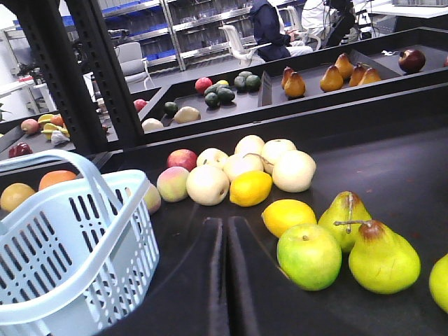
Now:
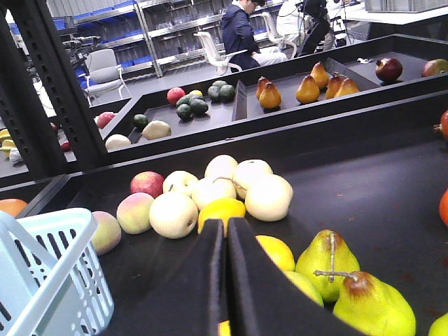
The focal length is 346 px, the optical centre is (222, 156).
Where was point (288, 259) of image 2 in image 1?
[310, 217]
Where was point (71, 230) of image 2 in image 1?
[126, 188]
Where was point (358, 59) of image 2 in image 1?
[383, 52]
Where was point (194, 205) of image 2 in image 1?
[225, 177]
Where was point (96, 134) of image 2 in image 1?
[135, 116]
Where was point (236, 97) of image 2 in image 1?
[262, 86]
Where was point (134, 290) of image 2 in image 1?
[174, 245]
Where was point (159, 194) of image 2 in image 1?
[193, 167]
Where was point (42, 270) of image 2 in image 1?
[99, 223]
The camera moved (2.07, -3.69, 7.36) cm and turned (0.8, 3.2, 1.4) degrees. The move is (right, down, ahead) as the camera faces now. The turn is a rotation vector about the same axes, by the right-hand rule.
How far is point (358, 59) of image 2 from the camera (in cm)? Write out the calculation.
Match in image 1: (383, 52)
Lens distortion: small
With the camera's turn undone = (383, 52) rotated by (-0.8, -3.2, -1.4) degrees = (357, 56)
Parallax in y = 56 - 59 = -3 px, too small to triangulate
Estimated depth ≈ 150.1 cm
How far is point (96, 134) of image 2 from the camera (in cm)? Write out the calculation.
Match in image 1: (135, 116)
Lens distortion: small
With the camera's turn undone = (135, 116) rotated by (-0.8, -3.2, -1.4) degrees = (113, 123)
Parallax in x = 113 - 96 = 17 px
Pixels from centre = 113 - 222 = -109 px
Depth = (focal length · move right - pixels from centre · move ahead) / parallax = (346 · 2.07 - (-109) · 7.36) / 17 = (716.22 - (-802.24)) / 17 = 1518.46 / 17 = 89.3 cm
